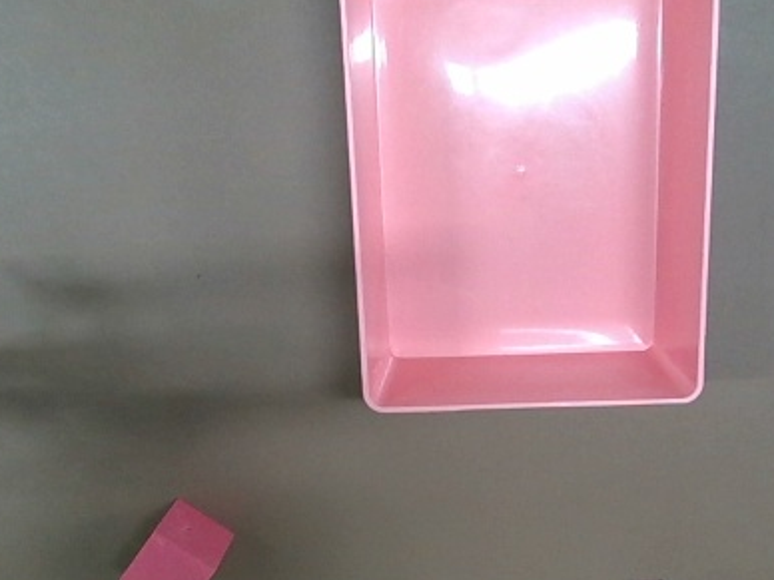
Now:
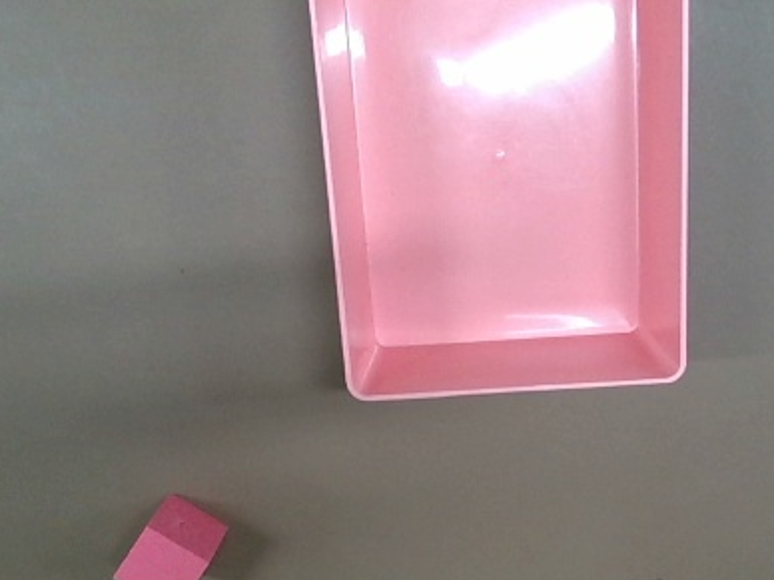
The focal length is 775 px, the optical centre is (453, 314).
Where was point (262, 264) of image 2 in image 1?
[279, 271]
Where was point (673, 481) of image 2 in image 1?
[682, 500]
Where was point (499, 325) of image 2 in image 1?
[514, 339]
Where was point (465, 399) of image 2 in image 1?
[478, 412]
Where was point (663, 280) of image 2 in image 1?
[681, 299]
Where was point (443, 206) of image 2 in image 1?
[463, 219]
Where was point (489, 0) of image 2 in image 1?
[516, 16]
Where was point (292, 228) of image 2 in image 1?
[310, 236]
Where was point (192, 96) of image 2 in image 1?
[215, 101]
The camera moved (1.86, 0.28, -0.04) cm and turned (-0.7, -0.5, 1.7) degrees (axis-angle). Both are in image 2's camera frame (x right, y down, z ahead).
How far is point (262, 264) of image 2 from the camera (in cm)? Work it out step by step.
Match in image 1: (279, 271)
Lens distortion: small
Without the rotation = (279, 271) rotated by (0.7, 0.5, -1.7) degrees = (285, 267)
Parallax in x = 285 - 262 = 23 px
Pixels from centre = 285 - 453 = -168 px
Depth = (focal length · move right - pixels from centre · move ahead) / parallax = (775 · 1.86 - (-168) · (-0.04)) / 23 = (1441.5 - 6.72) / 23 = 1434.78 / 23 = 62.4 cm
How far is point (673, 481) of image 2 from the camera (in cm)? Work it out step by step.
Match in image 1: (682, 500)
Lens distortion: small
Without the rotation = (682, 500) rotated by (0.7, 0.5, -1.7) degrees = (694, 484)
Parallax in x = 694 - 673 = 21 px
Pixels from centre = 694 - 453 = 241 px
Depth = (focal length · move right - pixels from centre · move ahead) / parallax = (775 · 1.86 - 241 · (-0.04)) / 21 = (1441.5 - (-9.64)) / 21 = 1451.14 / 21 = 69.1 cm
